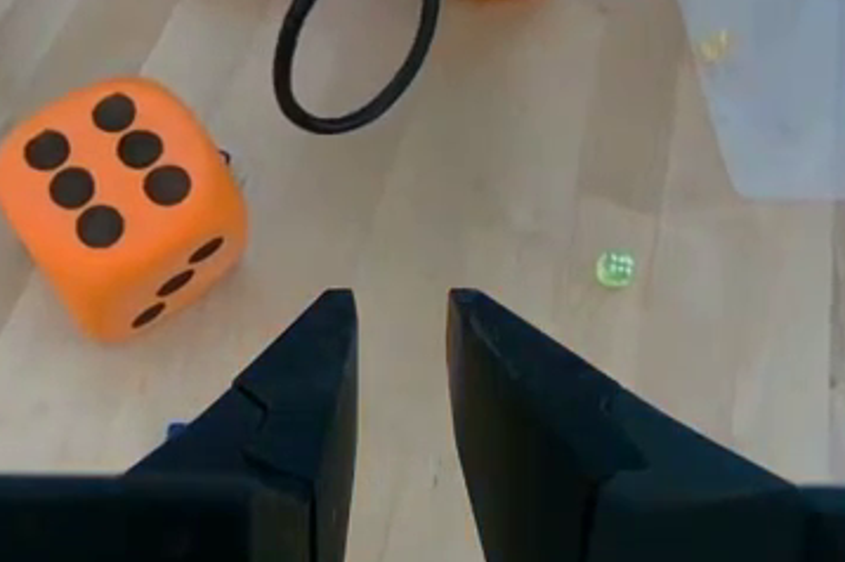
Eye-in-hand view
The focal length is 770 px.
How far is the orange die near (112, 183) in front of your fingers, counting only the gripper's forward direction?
19.1 cm.
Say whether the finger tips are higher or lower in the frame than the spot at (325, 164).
Lower.
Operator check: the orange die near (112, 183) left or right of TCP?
Left.
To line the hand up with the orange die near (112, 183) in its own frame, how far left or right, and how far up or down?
Left: 9.4 cm / down: 4.5 cm.
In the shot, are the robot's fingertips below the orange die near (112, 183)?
Yes.
